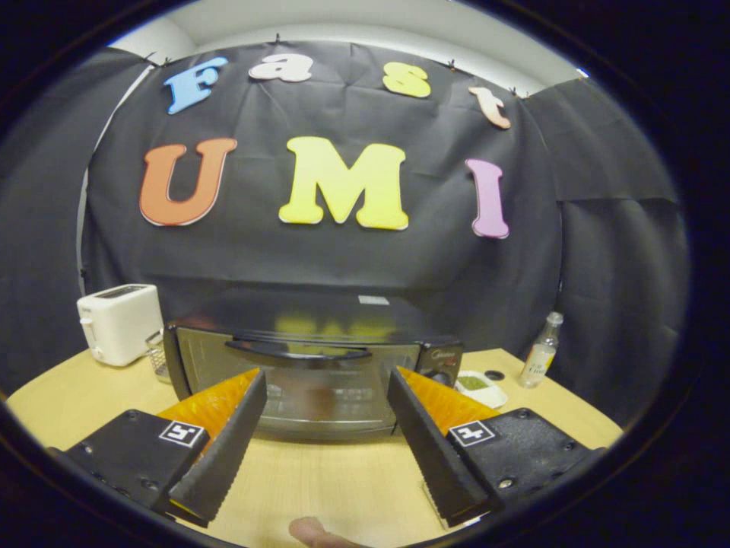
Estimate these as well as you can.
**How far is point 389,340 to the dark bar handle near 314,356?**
7.7 centimeters

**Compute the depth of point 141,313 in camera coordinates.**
35.3 centimeters

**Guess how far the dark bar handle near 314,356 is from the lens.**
21.4 centimeters

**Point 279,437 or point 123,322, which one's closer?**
point 279,437

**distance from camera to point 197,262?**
52.3 centimeters

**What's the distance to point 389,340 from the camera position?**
23.8 centimeters

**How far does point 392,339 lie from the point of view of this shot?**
24.1 centimeters

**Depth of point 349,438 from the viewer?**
24.6 centimeters

